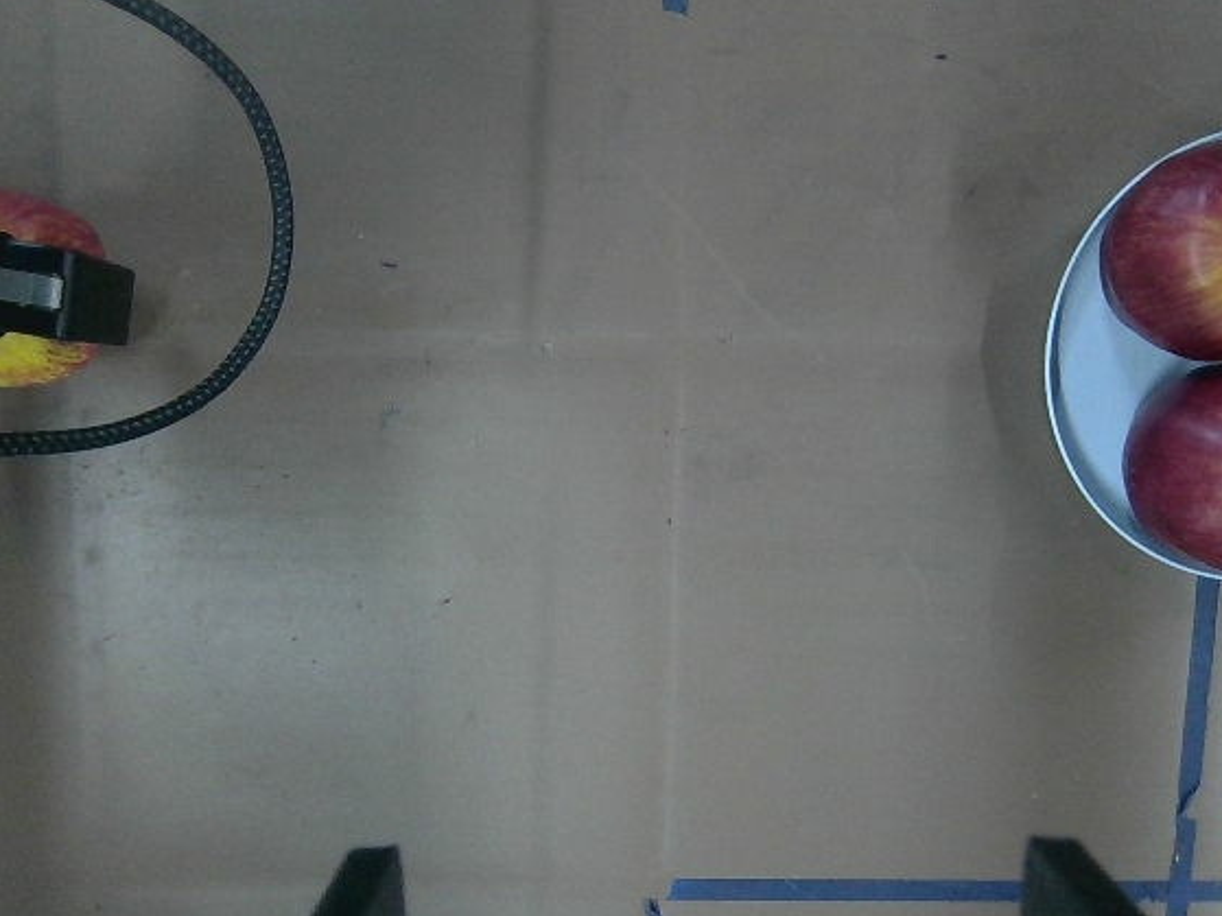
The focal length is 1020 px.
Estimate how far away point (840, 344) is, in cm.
42.1
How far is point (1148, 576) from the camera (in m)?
0.43
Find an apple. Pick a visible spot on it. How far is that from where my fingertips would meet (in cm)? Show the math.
Where the fingertips would meet: at (707, 869), depth ≈ 16.0 cm
Apple: at (1212, 250), depth ≈ 35.2 cm
Ahead = object depth - fingertip depth = 35.2 - 16.0 = 19.2 cm
Right of the fingertips ≈ 19.0 cm
Down from the fingertips ≈ -14.6 cm
Distance = √(ahead² + right² + down²) = √(19.2² + 19.0² + (-14.6)²) = 30.7 cm
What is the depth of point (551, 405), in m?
0.42
